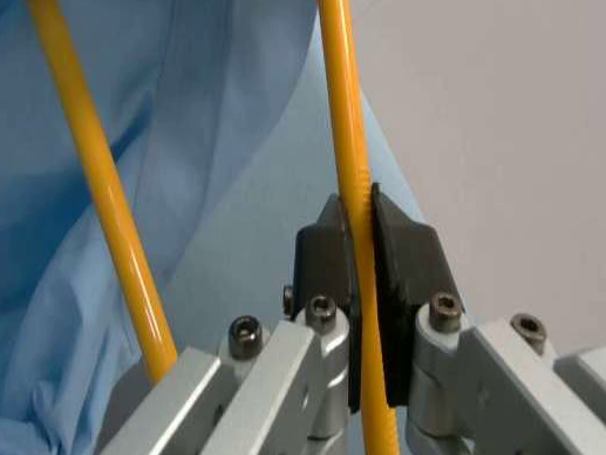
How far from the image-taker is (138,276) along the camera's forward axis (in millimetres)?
133

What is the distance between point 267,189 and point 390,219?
1.354 feet

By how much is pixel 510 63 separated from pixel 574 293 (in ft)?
0.852

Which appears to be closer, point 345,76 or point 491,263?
point 345,76

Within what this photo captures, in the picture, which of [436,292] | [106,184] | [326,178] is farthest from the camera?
[326,178]

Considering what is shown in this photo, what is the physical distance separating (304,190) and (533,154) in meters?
0.328

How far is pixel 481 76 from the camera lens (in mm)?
535

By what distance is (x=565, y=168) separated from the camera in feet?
1.662

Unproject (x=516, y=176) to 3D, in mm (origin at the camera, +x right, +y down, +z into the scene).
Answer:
(306, -55, 528)

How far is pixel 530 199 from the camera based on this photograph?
52.4cm

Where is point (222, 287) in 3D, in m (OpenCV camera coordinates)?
(-0.111, 0.062, 0.531)

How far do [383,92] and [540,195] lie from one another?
25.3 centimetres

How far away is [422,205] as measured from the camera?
57.4 centimetres

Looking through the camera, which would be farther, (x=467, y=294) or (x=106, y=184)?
(x=467, y=294)

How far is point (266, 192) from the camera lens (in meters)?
0.513

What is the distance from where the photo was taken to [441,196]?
0.564m

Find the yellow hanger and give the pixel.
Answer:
[349, 163]

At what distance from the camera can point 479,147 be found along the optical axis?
54.1cm
